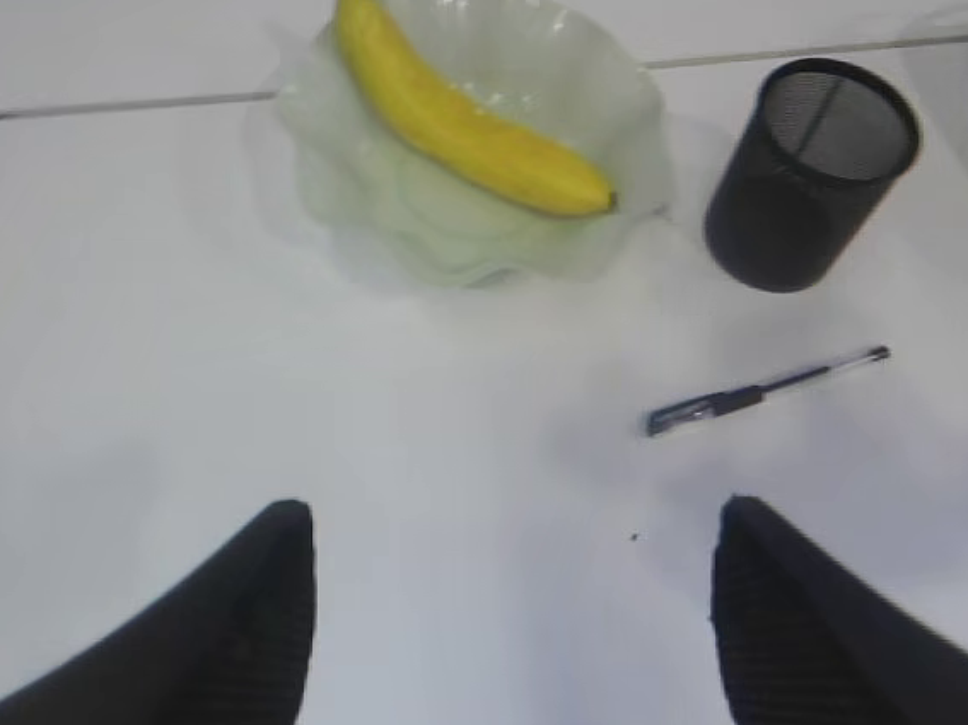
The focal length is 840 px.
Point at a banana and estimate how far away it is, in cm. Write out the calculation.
Position in the image: (489, 150)
Endpoints: (336, 7), (568, 216)
Size in pixels = sqrt((568 - 336)^2 + (216 - 7)^2) = 312 px
Real size ≈ 17.4 cm
Distance = focal length * real size / size in pixels = 840 * 17.4 / 312 = 46.8 cm
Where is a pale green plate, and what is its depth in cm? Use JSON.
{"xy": [526, 57], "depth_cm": 52.5}
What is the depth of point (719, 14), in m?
0.598
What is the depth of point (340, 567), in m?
0.400
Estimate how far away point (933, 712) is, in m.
0.069
